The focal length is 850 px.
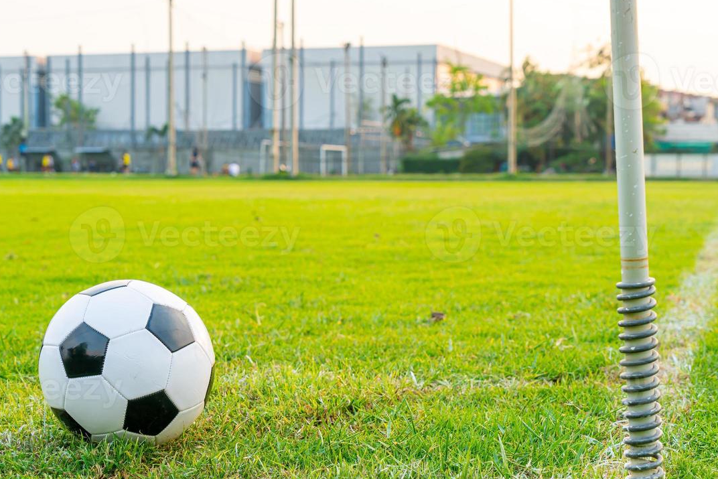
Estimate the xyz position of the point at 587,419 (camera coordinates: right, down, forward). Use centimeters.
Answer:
(93, 73, 351)

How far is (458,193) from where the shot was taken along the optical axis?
26.3 meters

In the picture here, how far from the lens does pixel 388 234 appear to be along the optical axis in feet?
38.4

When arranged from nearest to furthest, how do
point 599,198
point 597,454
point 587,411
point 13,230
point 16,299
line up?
point 597,454 < point 587,411 < point 16,299 < point 13,230 < point 599,198

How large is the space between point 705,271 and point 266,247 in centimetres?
467

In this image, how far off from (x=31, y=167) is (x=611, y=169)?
4917 centimetres

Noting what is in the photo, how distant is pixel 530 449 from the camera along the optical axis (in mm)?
3118

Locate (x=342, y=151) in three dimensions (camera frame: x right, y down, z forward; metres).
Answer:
(-1.32, -7.01, 68.16)

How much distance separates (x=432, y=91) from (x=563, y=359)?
254ft

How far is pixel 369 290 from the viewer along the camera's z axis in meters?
6.83

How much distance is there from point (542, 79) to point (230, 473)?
71627mm

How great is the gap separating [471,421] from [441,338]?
161 centimetres

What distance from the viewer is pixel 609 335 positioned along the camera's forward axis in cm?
512

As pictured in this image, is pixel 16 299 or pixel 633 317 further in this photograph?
pixel 16 299

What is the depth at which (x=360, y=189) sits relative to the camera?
3032 cm

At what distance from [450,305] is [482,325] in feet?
2.36

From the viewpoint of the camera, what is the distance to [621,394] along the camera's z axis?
153 inches

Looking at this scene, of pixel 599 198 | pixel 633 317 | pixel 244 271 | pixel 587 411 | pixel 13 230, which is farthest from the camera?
pixel 599 198

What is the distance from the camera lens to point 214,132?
256 ft

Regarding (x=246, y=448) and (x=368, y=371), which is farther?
(x=368, y=371)

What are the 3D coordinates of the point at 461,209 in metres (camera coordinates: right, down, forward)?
(2.06, -0.61, 17.31)

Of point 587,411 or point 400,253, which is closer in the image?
point 587,411

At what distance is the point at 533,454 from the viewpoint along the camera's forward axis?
3079mm
